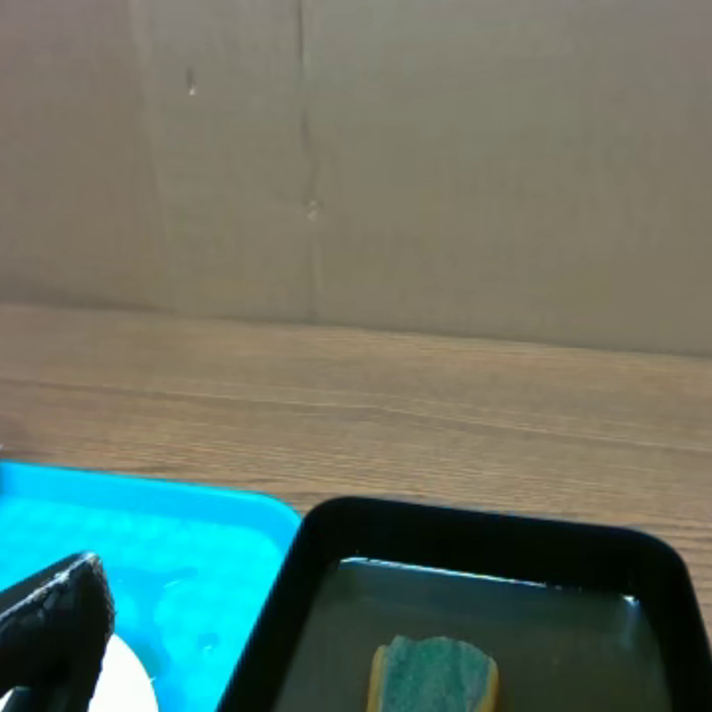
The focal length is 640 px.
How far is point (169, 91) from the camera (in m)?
0.572
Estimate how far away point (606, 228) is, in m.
0.577
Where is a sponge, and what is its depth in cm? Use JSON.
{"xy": [434, 675], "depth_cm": 25.5}
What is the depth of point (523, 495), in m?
0.416
